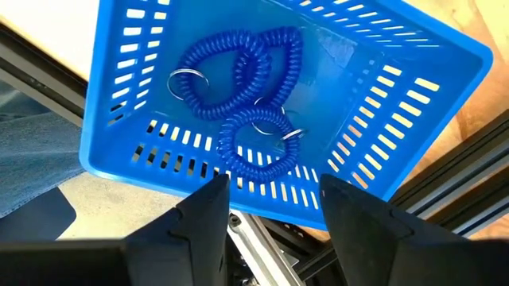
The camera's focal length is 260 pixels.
1. Where do I need to move, side to side and up and down, to be pointing at the blue tray at pixel (382, 104)? (Unit: cm)
6.6 cm right and 2.3 cm up
2. How far in front of the tool tip does the blue tray at pixel (382, 104) sit along the approach axis, ignoring sideways offset? (Unit: cm)
5.6 cm
